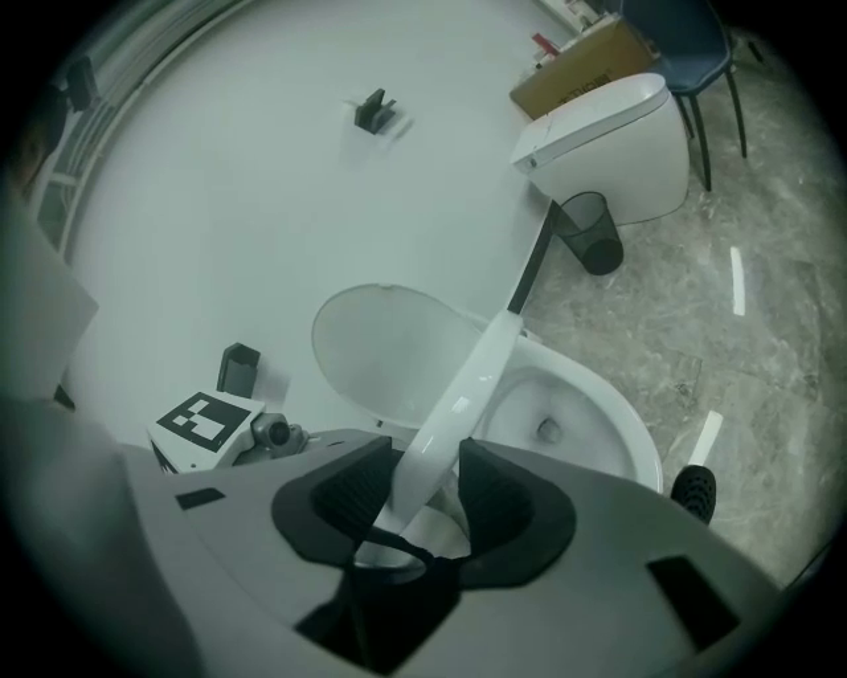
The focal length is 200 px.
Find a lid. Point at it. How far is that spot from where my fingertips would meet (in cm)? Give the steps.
Where the fingertips would meet: pixel (412, 433), depth ≈ 10.7 cm
Lid: pixel (389, 347), depth ≈ 49.9 cm
Ahead = object depth - fingertip depth = 49.9 - 10.7 = 39.2 cm
Right of the fingertips ≈ -8.2 cm
Down from the fingertips ≈ -3.3 cm
Distance = √(ahead² + right² + down²) = √(39.2² + (-8.2)² + (-3.3)²) = 40.2 cm
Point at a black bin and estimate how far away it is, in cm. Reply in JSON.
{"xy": [601, 250], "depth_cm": 59.2}
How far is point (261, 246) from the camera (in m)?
0.553
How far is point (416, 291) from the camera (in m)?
0.481
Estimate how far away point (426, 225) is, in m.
0.739
